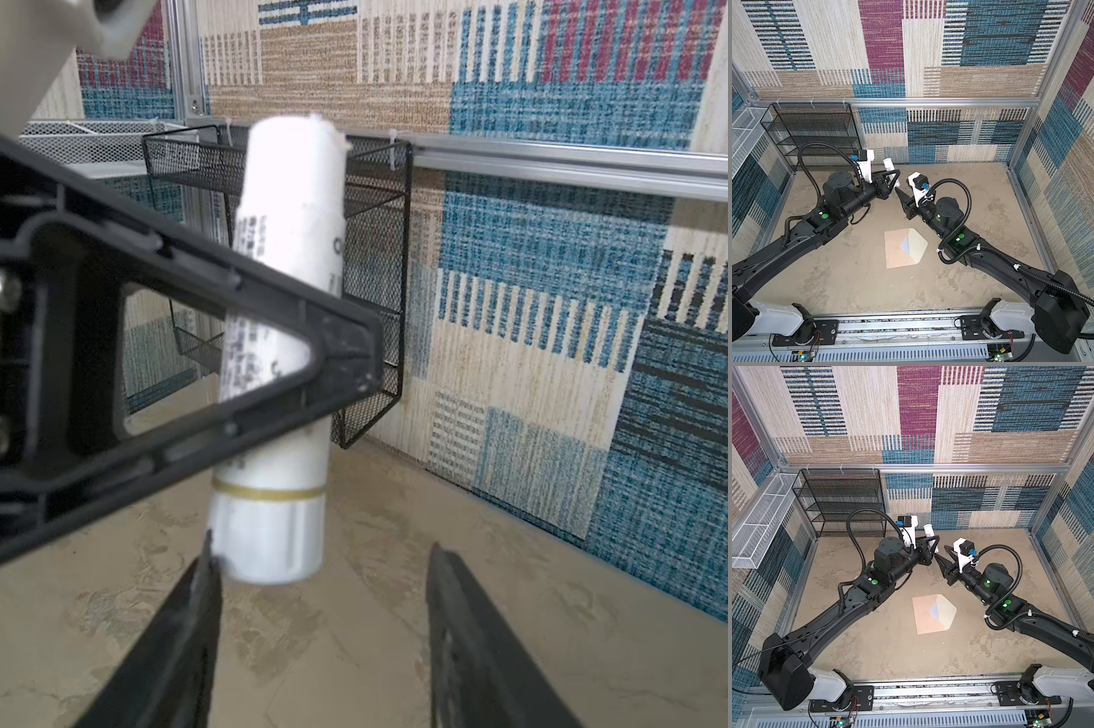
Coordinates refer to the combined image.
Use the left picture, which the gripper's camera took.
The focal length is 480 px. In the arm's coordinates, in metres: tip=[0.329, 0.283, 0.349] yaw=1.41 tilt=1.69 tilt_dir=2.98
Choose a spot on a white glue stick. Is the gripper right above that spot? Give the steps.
White glue stick: at (282, 343)
Going straight down, the gripper lands at: (321, 587)
Error right in the picture ≈ -0.008 m
Error up in the picture ≈ 0.018 m
Picture right, in the arm's axes = (cos(yaw), sin(yaw)) = (cos(1.41), sin(1.41)) = (0.160, 0.987)
Picture up, in the arm's axes = (-sin(yaw), cos(yaw)) = (-0.987, 0.160)
Move = error right × picture right + error up × picture up = -0.008 × (0.160, 0.987) + 0.018 × (-0.987, 0.160) = (-0.019, -0.005) m
Target = tip + move = (0.329, 0.283) + (-0.019, -0.005) = (0.310, 0.278) m
Length of the move = √((-0.019)² + (-0.005)²) = 0.01965 m
Lined up (within 0.02 m)? 0.01965 < 0.02, so yes
